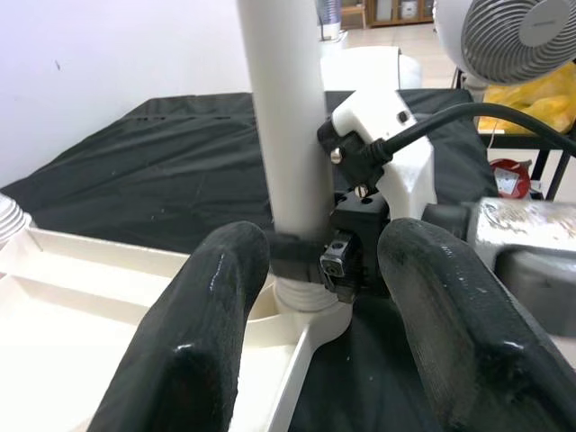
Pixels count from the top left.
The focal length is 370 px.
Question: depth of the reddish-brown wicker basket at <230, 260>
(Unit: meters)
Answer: Not in view.

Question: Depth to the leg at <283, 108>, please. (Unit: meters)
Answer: 0.178 m.

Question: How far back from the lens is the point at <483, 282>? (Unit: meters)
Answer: 0.064 m.

